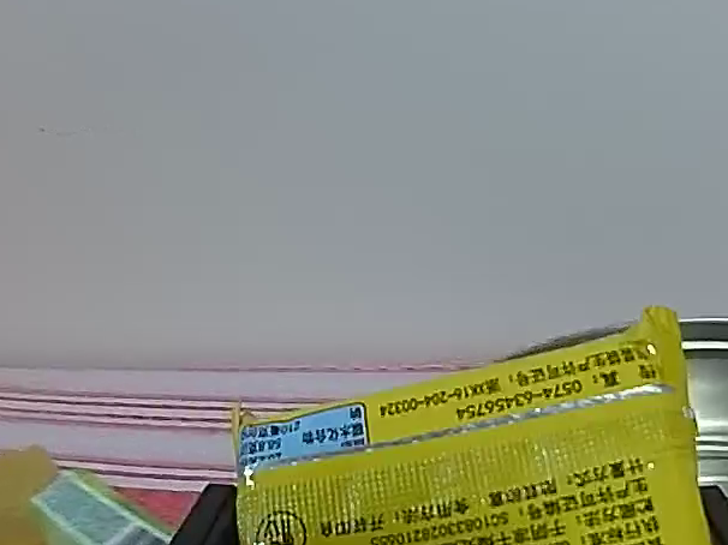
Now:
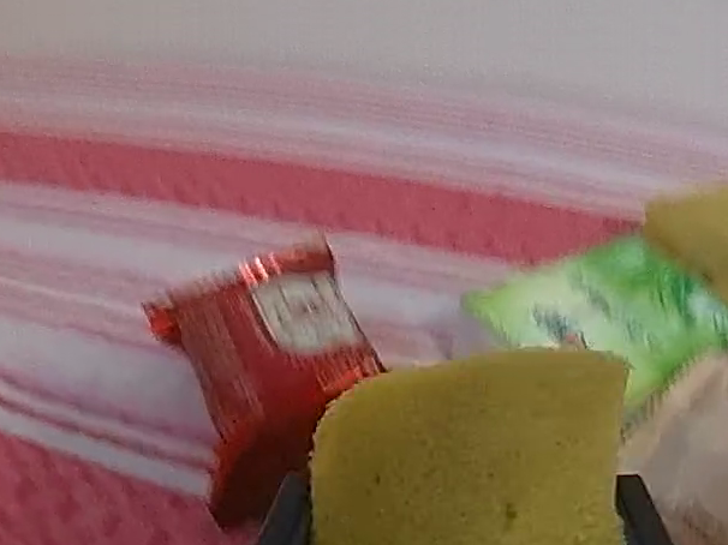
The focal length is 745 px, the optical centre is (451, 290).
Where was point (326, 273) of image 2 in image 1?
out of view
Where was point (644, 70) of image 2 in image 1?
[71, 314]
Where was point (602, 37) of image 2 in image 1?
[28, 293]
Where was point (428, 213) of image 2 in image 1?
out of view
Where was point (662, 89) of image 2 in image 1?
[92, 328]
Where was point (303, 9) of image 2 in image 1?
out of view
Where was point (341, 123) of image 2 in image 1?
out of view
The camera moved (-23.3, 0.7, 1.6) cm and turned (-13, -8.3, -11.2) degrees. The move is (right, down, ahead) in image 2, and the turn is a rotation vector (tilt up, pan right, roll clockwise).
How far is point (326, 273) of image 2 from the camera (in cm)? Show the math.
Match in image 1: out of view, so can't triangulate
Estimated depth ≈ 21.0 cm
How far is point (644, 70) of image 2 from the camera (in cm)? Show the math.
Match in image 1: (71, 314)
Lens distortion: too large to triangulate
Estimated depth ≈ 35.0 cm
